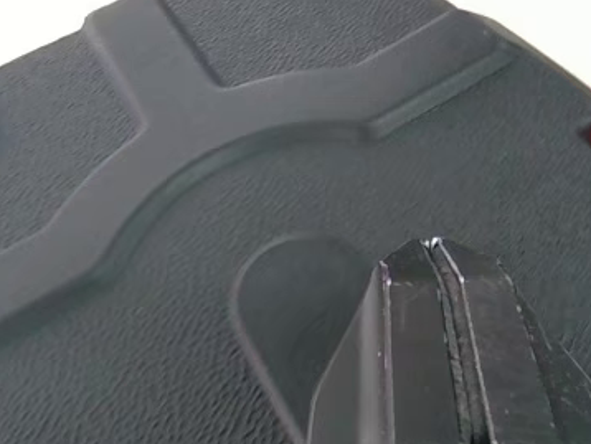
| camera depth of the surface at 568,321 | 0.10 m |
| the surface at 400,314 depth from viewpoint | 0.07 m |
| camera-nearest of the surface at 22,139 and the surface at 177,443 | the surface at 177,443 |
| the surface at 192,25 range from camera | 0.18 m |
